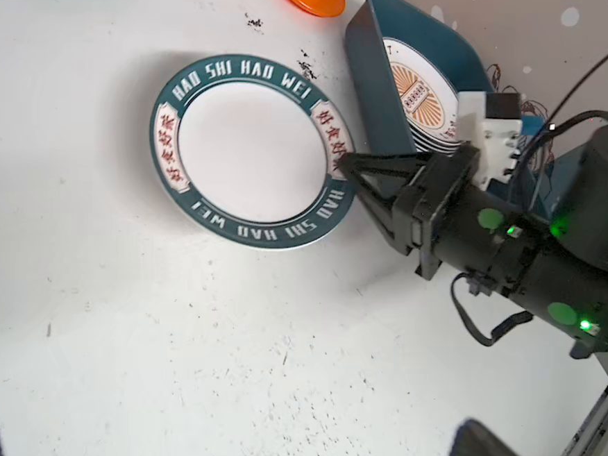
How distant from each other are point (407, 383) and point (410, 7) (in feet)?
1.65

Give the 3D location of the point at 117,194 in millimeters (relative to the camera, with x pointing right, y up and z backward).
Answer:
(-151, 25, -358)

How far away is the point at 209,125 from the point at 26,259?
7.44 inches

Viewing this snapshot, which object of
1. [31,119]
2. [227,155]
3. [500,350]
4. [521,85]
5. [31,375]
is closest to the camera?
[31,375]

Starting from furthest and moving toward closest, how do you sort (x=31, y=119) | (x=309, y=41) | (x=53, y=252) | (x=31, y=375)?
(x=309, y=41), (x=31, y=119), (x=53, y=252), (x=31, y=375)

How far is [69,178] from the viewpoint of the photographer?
33.7 centimetres

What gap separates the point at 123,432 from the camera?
298mm

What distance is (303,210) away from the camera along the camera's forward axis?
419 mm

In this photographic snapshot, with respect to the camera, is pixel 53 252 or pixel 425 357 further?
pixel 425 357

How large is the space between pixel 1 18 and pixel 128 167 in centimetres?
16.5

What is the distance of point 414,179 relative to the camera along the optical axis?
0.35 metres

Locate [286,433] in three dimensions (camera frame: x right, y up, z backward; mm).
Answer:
(-17, -144, -375)

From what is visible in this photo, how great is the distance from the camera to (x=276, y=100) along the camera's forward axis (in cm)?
46.0

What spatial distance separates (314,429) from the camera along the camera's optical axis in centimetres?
39.2

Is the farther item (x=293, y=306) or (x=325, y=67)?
(x=325, y=67)

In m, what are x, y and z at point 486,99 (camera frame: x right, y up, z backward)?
(0.142, 0.098, -0.397)

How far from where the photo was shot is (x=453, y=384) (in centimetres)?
52.3

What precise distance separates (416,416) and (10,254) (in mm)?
372

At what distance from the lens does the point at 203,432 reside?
333mm

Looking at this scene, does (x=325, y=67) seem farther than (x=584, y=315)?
Yes

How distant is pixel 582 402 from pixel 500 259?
0.42m

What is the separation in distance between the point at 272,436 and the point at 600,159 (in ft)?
0.89

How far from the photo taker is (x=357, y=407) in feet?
1.41
